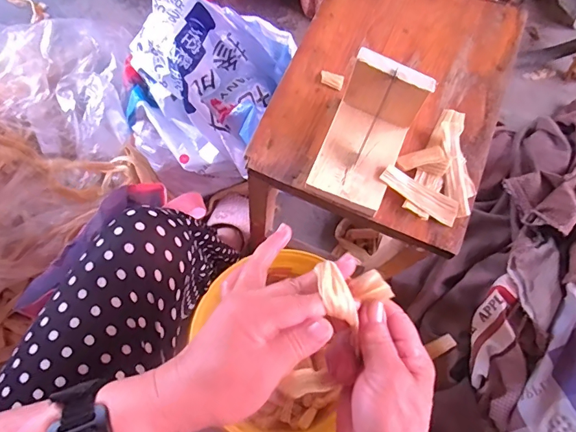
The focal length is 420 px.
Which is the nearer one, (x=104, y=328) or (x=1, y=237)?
(x=104, y=328)

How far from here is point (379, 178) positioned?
0.421 meters

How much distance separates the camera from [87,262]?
14.09 inches

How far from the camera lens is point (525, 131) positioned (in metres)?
0.784

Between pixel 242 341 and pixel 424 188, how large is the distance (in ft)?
0.842

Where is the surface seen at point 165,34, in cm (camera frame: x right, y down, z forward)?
(-18.5, -27.3, 63.4)

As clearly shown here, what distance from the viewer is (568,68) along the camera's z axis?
0.975m

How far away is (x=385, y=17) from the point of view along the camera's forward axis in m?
0.506

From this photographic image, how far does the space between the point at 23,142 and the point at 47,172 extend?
76 mm

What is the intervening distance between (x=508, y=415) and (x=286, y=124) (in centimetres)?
53.1

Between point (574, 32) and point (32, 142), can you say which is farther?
point (574, 32)

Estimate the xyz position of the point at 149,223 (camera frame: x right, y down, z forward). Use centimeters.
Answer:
(-12.3, 0.6, 37.5)

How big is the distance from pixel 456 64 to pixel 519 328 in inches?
15.35

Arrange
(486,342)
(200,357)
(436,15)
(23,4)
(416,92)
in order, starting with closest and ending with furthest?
(200,357) < (416,92) < (436,15) < (486,342) < (23,4)

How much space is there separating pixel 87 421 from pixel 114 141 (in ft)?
2.021

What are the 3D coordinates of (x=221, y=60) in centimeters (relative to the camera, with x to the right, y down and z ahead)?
(-11.4, -26.7, 72.4)

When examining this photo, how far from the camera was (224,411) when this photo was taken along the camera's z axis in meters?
0.259

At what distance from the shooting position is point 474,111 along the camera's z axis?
1.551ft

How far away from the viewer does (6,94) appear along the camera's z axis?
779 millimetres

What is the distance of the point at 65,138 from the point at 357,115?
597 mm

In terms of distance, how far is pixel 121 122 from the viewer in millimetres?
778

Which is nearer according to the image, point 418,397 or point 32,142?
point 418,397

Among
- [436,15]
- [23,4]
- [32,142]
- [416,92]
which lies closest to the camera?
[416,92]
